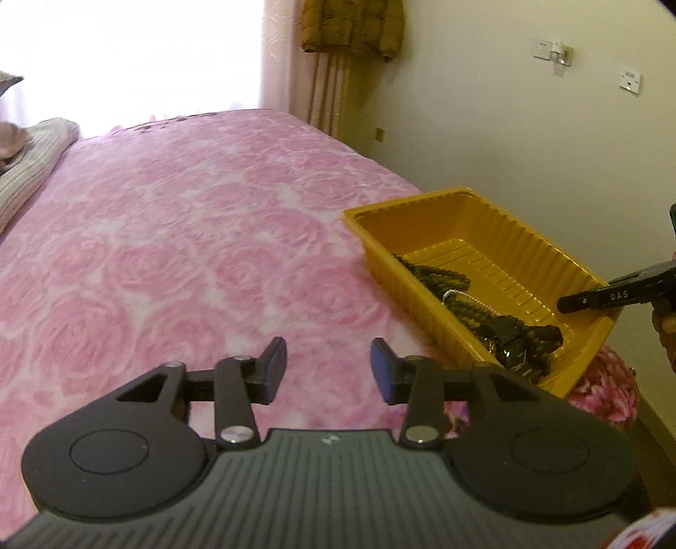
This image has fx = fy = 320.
Range to the spot at pixel (130,179)? Use centimeters. Roughly is fine.
56
what is distance of the spot at pixel (388,175) to the camera
Use centimeters. Roughly is fine.
60
Is the spot at pixel (171,38) set back farther from the camera than the spot at pixel (60,240)? (Y/N)
Y.
Distance to the spot at pixel (243,89) exceeds distance to the spot at pixel (84,173) by how much? Use centimeters. Roughly is fine.
96
how far away is the spot at pixel (165,105) from the camera in this shot
Use centimeters. Roughly is fine.
140
